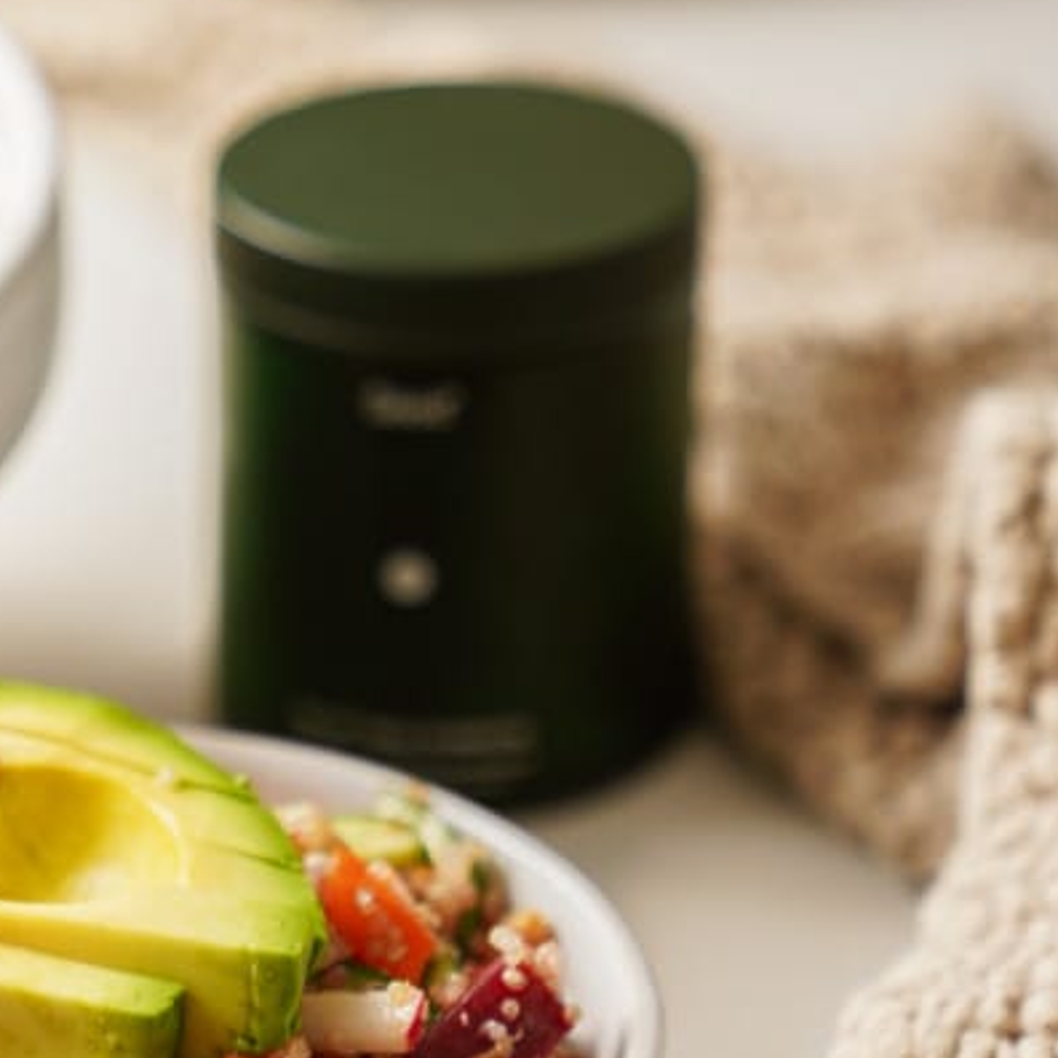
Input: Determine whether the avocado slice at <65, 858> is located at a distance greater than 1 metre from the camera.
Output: no
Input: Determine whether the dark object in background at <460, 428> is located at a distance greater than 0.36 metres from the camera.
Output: yes
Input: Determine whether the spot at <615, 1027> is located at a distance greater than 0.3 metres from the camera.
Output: yes
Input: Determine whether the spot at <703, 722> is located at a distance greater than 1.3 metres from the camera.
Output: no
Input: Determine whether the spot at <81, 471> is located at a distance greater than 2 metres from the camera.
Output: no
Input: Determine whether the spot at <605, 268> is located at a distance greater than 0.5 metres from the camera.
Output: yes
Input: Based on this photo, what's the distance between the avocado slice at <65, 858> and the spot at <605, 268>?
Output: 0.136 metres
